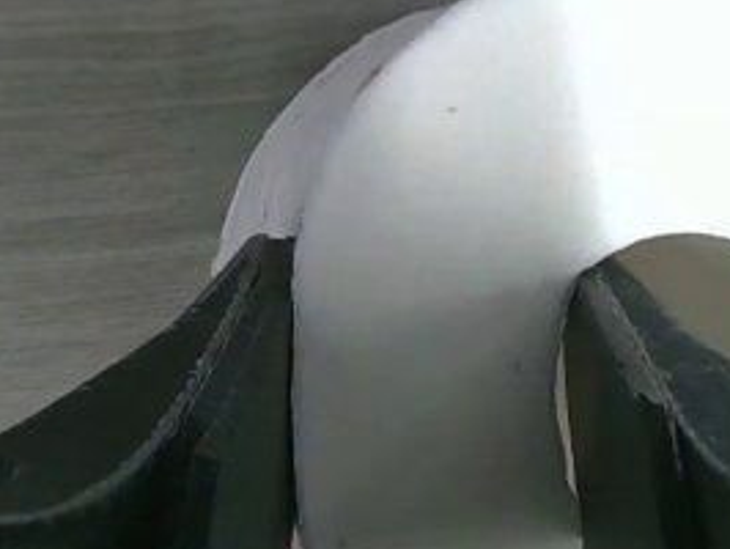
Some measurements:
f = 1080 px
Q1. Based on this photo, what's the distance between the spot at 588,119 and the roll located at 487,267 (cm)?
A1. 2.1 cm.

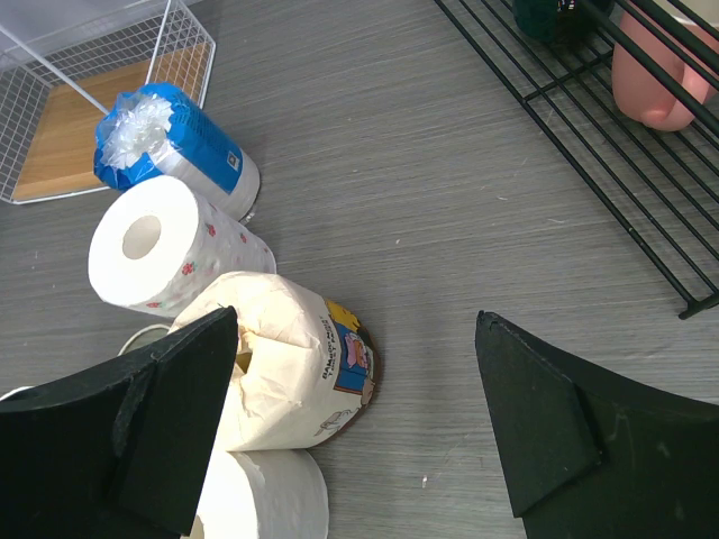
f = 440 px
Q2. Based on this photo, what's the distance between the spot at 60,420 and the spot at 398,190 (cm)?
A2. 36.5 cm.

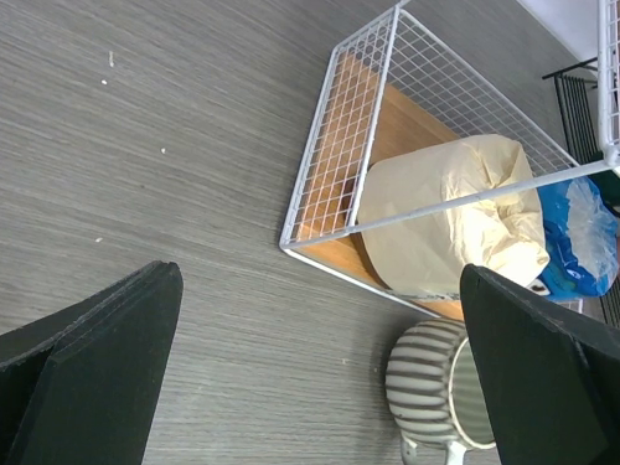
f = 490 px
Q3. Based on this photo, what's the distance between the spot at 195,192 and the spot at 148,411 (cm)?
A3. 22.7 cm.

